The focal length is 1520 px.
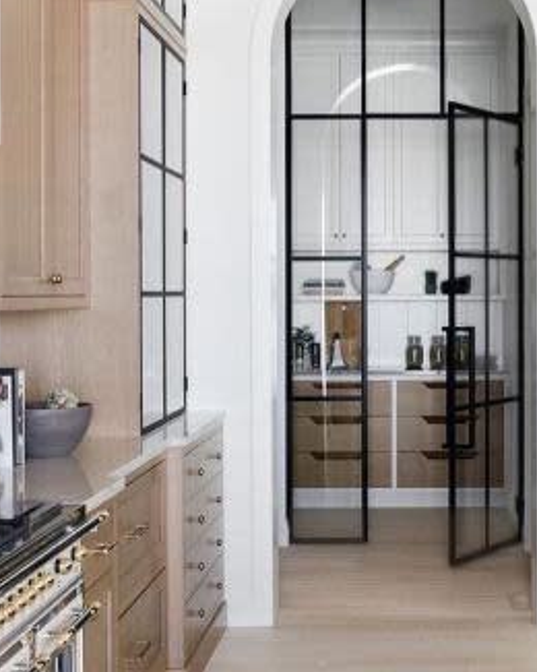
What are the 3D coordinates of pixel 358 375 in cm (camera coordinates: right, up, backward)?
(50, -22, -836)

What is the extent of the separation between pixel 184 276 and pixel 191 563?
141 cm

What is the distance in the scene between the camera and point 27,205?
4126 millimetres

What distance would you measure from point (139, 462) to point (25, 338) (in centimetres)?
82

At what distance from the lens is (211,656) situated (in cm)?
538

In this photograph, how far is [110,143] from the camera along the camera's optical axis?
15.7 ft

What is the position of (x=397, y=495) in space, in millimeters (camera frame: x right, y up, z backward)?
(751, -925, -8779)

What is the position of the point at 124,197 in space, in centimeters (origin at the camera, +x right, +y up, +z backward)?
(-44, 43, -480)

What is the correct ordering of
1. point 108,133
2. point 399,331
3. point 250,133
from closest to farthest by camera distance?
point 108,133, point 250,133, point 399,331

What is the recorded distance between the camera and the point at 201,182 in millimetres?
5963

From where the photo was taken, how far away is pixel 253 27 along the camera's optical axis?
5.94 m

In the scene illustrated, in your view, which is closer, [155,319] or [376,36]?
[155,319]

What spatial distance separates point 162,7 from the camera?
5408mm

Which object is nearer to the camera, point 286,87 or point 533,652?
point 533,652

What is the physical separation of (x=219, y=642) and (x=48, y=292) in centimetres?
189

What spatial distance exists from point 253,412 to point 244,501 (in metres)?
0.35

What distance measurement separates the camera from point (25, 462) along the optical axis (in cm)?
420

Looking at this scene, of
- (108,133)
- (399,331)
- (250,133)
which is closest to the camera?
(108,133)

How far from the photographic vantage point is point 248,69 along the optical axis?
5.93 meters

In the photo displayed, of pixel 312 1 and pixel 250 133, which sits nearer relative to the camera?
pixel 250 133

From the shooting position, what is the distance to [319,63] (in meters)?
8.19

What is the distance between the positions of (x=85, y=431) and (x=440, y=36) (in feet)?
14.3

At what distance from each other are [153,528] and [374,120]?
4.43m
